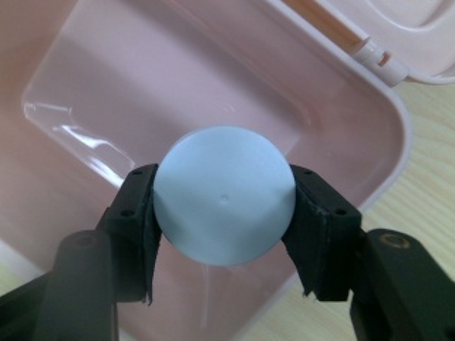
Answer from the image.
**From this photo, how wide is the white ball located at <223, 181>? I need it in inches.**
roughly 1.6 in

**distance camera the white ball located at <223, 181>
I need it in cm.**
roughly 8.7 cm

